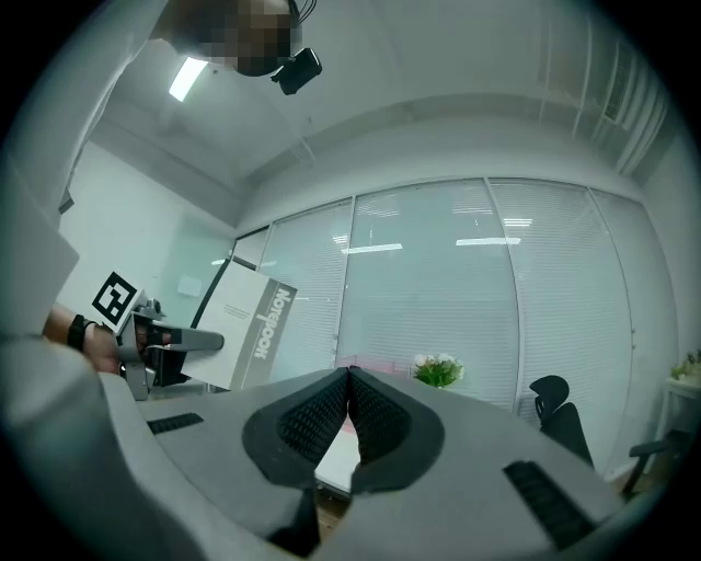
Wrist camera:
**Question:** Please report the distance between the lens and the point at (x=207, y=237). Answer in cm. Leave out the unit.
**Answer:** 185.7

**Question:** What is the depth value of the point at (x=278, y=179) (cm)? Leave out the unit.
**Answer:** 225.2

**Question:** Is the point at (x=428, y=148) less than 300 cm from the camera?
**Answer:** yes

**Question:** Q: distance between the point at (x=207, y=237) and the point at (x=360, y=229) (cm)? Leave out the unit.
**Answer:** 218.7

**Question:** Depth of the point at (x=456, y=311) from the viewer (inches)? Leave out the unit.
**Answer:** 32.5

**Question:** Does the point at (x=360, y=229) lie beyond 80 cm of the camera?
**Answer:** yes

